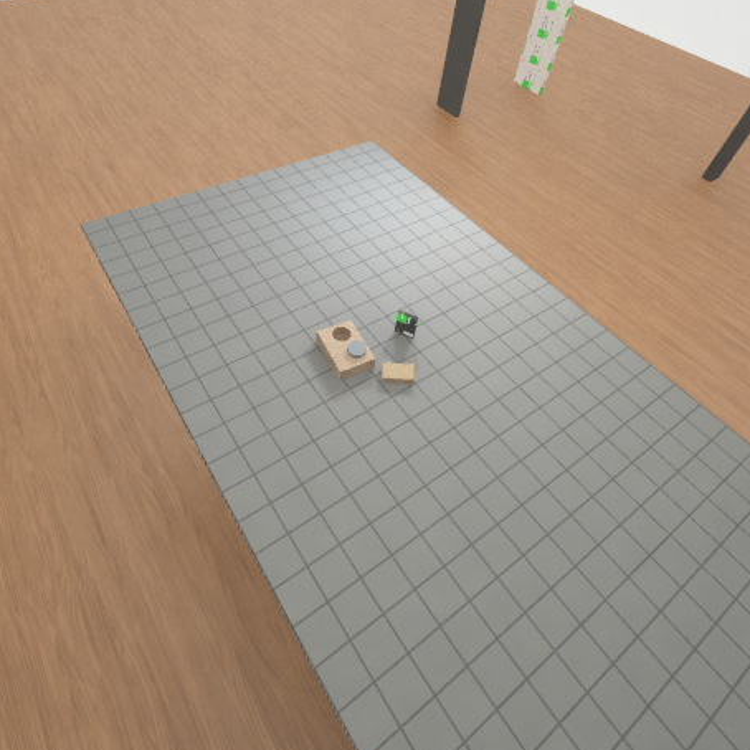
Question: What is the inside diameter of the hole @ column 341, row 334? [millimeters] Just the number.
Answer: 37

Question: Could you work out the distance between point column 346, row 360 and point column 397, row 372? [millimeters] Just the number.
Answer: 98

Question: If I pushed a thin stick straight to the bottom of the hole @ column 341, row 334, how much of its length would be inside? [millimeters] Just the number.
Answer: 20

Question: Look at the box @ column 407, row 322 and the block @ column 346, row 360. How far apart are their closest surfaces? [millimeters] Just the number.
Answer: 81

